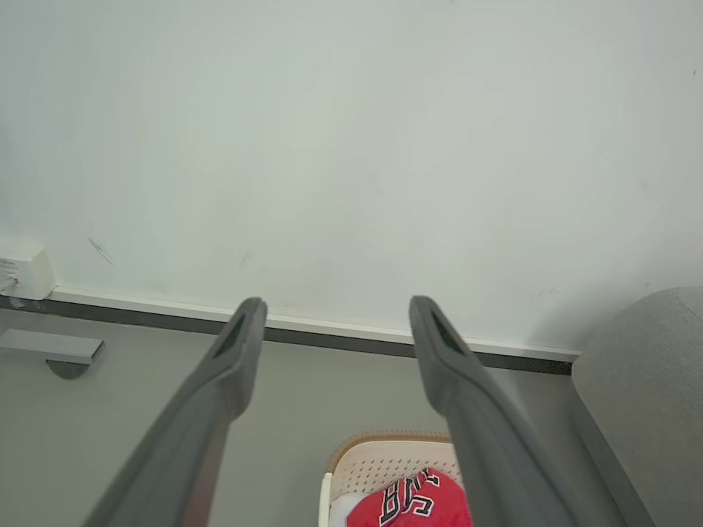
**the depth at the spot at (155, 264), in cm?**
Approximately 64.4cm.

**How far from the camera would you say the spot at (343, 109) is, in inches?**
About 20.4in.

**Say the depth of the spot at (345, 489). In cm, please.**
That's 46.9cm.

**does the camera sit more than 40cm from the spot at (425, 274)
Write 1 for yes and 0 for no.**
1

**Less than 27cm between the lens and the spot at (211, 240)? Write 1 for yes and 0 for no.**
0

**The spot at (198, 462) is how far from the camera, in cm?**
Its depth is about 5.8cm.

